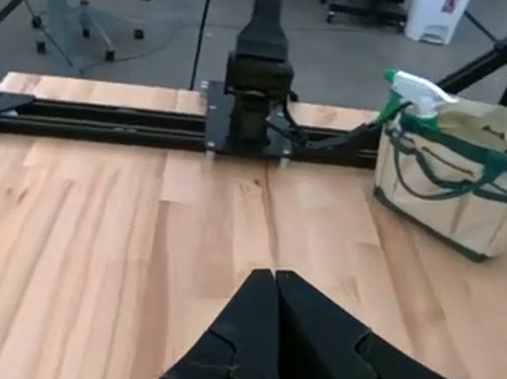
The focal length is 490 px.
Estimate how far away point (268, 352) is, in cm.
6.9
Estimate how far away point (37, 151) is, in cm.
66.8
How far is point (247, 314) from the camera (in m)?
0.081
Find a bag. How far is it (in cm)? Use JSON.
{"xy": [468, 168], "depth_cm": 54.2}
